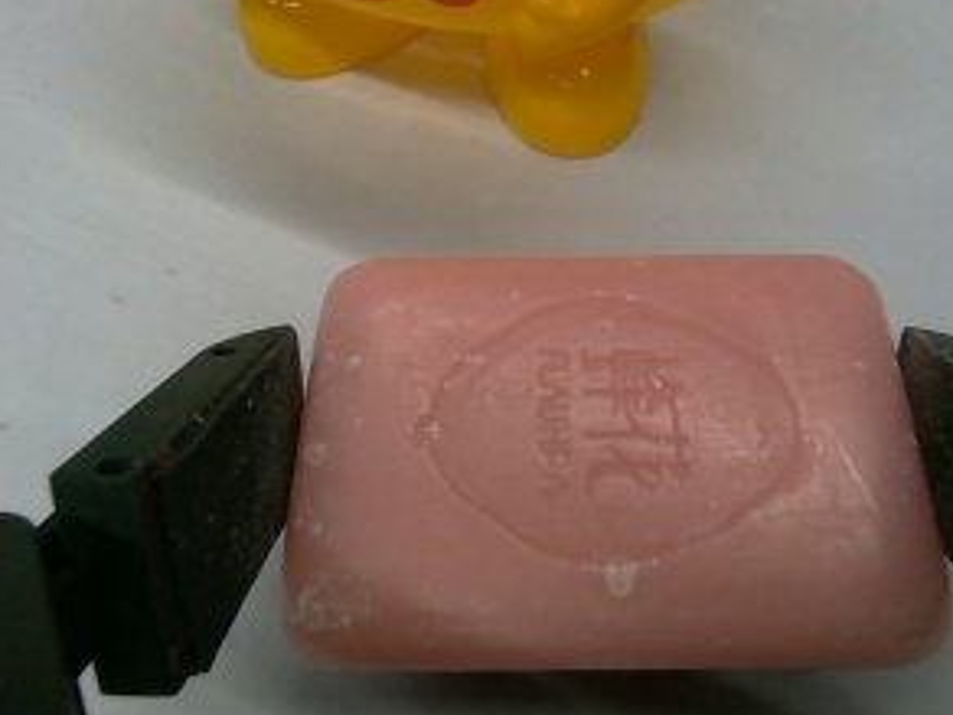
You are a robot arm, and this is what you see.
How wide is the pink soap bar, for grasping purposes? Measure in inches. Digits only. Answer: 1.7
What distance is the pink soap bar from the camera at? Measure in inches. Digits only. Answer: 2.9
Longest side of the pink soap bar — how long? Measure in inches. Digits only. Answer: 2.6
